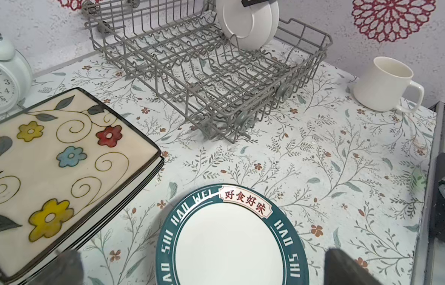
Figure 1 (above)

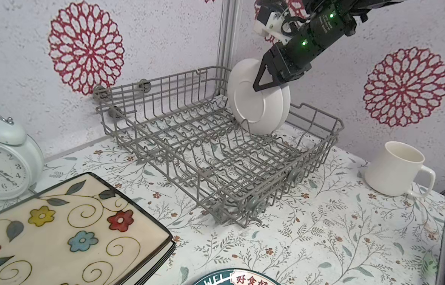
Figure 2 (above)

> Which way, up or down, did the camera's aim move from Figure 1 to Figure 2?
up
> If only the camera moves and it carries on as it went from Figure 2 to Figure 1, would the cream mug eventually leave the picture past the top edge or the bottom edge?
the top edge
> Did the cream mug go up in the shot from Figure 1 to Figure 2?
no
